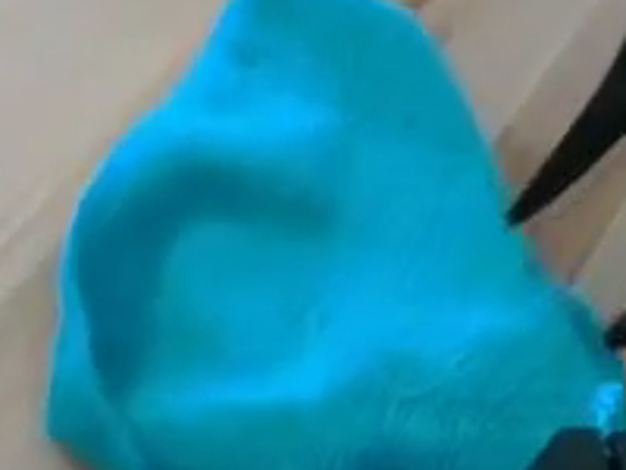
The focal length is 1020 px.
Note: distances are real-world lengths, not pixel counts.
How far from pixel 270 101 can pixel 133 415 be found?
3.87 inches

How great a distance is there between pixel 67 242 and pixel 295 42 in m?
0.093

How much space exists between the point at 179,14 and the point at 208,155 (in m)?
0.063

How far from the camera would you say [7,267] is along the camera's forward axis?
0.268 m

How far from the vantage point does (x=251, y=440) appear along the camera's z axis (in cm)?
24.3

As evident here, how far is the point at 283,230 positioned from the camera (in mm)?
281

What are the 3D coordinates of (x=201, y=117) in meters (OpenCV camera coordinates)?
(-0.028, -0.031, 0.286)

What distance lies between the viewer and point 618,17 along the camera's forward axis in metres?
0.360

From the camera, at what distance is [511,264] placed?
0.285 meters

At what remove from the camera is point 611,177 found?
0.321 m

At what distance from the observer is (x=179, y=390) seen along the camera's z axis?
25.1 centimetres

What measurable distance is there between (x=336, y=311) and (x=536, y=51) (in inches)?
5.12

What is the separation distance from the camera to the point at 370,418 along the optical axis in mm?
251

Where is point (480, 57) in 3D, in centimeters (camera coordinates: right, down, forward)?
(5.6, -5.8, 33.6)

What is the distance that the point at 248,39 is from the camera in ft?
1.011

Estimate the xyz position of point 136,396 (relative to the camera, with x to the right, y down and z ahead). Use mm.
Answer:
(-40, 38, 249)

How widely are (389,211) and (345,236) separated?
15 millimetres

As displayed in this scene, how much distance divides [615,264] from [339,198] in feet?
0.288
